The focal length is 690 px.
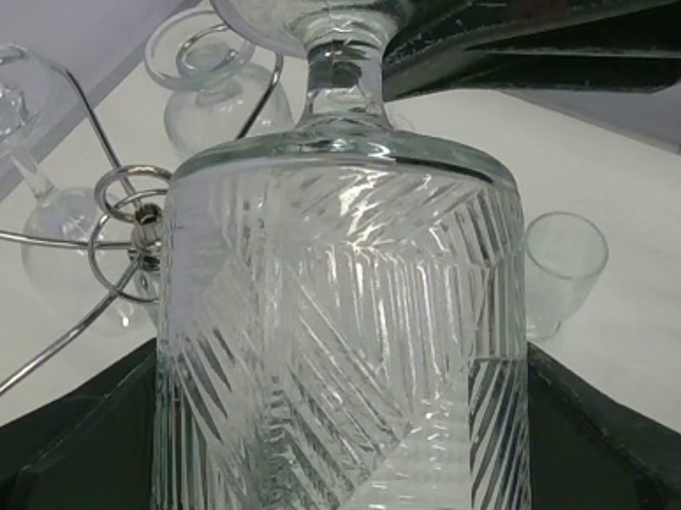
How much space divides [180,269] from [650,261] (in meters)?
0.66

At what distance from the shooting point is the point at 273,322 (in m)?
0.10

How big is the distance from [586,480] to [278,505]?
44 mm

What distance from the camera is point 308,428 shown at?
102 mm

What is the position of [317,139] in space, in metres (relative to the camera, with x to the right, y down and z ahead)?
(-0.004, -0.018, 0.110)

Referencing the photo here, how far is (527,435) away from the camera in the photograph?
12.1cm

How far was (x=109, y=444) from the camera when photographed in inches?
4.05

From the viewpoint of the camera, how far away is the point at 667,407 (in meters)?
0.59

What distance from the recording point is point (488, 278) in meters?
0.11

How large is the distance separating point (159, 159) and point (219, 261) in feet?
2.18

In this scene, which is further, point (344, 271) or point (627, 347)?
point (627, 347)

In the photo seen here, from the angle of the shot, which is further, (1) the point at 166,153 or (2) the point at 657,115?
(2) the point at 657,115

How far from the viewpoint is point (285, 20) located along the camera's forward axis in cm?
13.6

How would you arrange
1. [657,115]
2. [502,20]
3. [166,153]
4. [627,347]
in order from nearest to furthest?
[502,20] < [627,347] < [166,153] < [657,115]

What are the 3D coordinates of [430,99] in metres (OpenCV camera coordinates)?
(0.104, -0.180, 0.803)

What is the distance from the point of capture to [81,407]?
4.03 inches

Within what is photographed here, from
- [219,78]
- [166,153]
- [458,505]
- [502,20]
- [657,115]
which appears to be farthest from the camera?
[657,115]

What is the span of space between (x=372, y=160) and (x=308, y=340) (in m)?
0.03

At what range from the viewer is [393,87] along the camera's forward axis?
0.543 ft

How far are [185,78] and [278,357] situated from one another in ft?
0.85

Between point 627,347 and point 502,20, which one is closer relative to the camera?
point 502,20

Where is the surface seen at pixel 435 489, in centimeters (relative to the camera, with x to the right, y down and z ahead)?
(1.4, 3.6, 10.3)
